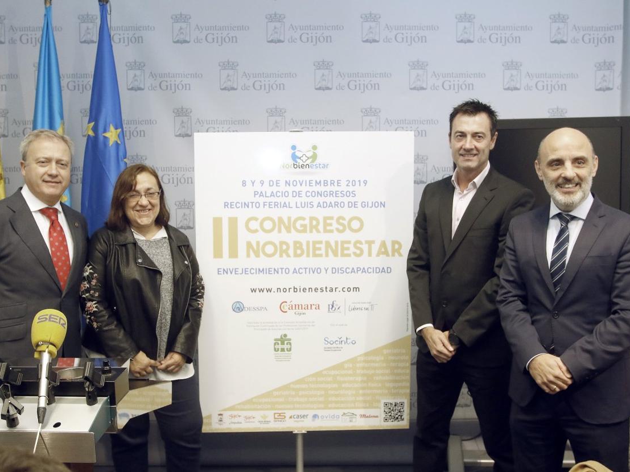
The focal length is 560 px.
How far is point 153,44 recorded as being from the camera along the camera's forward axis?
10.8 feet

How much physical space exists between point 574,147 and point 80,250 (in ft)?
6.69

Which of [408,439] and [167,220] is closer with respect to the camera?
[167,220]

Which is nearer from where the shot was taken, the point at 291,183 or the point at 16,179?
the point at 291,183

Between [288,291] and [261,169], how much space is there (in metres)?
0.60

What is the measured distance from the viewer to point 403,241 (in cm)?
271

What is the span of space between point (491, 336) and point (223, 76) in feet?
6.98

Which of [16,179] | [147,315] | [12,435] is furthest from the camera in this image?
[16,179]

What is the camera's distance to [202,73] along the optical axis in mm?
3328

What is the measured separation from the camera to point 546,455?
215 cm

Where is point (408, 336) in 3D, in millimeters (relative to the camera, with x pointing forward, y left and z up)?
(2745, -459, -494)

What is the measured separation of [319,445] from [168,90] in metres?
2.35

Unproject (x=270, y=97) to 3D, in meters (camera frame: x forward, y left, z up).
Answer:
(3.37, 0.27, 0.84)

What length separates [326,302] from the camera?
2704 millimetres

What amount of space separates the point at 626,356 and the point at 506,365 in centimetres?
52

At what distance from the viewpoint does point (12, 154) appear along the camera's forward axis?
3.33 m

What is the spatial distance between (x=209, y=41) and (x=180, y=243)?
146 cm

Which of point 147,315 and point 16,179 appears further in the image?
point 16,179

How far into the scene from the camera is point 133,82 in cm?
331

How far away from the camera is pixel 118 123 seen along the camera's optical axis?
3.07 meters

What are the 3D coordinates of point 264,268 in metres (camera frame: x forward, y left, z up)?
(2.68, 0.24, -0.16)

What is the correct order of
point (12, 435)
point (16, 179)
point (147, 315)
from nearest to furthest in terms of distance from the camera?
point (12, 435)
point (147, 315)
point (16, 179)

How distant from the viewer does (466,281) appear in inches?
95.0
